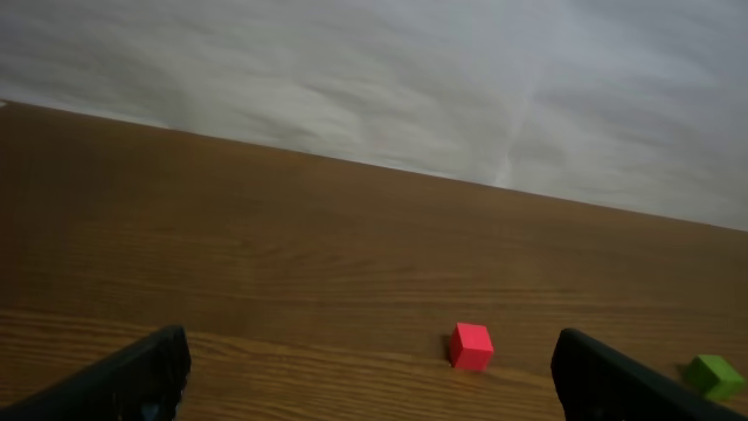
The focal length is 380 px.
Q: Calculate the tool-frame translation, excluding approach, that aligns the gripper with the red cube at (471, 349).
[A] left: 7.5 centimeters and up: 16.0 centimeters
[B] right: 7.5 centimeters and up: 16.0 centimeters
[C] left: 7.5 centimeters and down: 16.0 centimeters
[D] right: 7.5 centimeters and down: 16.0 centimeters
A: D
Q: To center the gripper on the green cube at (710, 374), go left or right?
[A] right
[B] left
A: A
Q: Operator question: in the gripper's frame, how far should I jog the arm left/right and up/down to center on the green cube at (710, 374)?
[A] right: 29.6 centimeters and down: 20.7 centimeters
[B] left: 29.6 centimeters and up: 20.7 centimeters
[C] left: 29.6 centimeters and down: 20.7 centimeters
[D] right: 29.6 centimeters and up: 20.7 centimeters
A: A
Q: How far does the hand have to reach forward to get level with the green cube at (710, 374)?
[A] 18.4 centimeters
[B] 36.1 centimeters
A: A
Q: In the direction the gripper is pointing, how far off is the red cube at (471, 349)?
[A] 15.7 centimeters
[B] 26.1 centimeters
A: A
